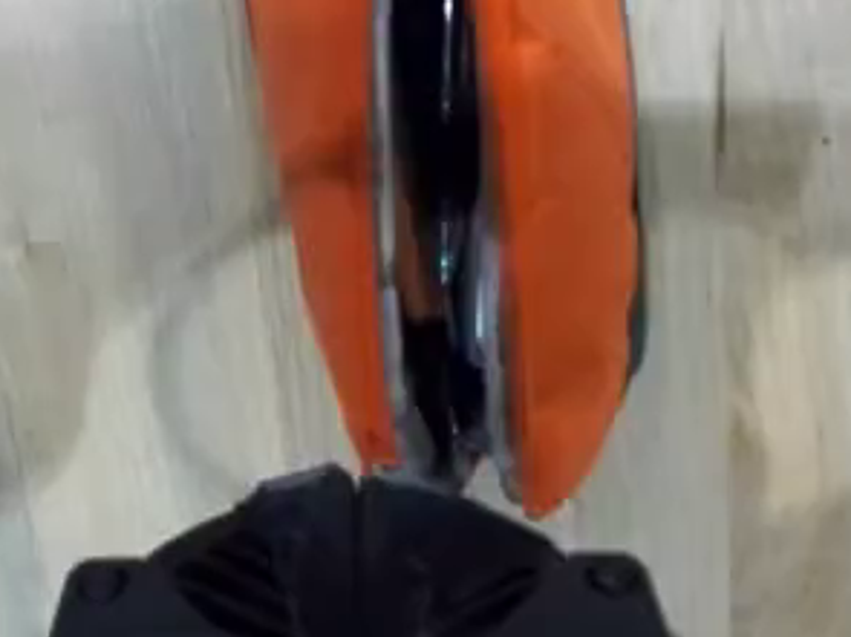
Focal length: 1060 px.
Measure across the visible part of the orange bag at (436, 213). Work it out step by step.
Physical size ≈ 7.7 cm
Endpoints: (293, 229), (637, 192)
Apparent size = sqrt((637 - 293)^2 + (229 - 192)^2) = 346 px
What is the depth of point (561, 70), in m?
0.201
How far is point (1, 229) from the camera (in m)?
0.335
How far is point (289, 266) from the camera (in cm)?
32.1
